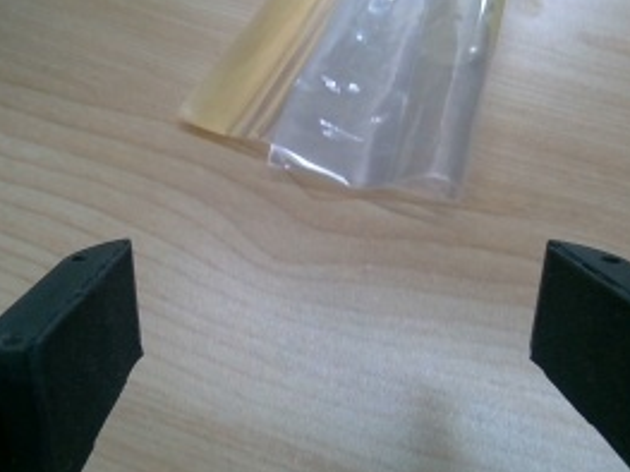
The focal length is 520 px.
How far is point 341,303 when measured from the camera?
0.482 ft

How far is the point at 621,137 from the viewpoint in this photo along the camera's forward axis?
178mm

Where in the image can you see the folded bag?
(382, 85)

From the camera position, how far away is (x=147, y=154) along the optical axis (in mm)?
171

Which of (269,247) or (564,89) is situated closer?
(269,247)

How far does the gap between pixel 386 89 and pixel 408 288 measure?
0.071 meters

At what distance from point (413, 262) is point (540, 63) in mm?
98

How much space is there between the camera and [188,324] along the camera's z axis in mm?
143

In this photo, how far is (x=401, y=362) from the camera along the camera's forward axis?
0.139m

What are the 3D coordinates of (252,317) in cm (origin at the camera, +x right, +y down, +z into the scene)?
(-1.7, 2.3, 14.4)

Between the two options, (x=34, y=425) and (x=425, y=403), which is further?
(x=425, y=403)

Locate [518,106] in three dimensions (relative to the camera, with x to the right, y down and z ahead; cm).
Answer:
(7.0, -4.5, 18.4)

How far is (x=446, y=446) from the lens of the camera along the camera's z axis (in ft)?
0.425

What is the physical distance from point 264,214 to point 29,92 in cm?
10.2

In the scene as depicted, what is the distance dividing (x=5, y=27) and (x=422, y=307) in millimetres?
193

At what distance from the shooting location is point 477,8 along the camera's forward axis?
0.662ft

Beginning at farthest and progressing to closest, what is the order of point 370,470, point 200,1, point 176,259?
1. point 200,1
2. point 176,259
3. point 370,470

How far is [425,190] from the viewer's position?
160 millimetres
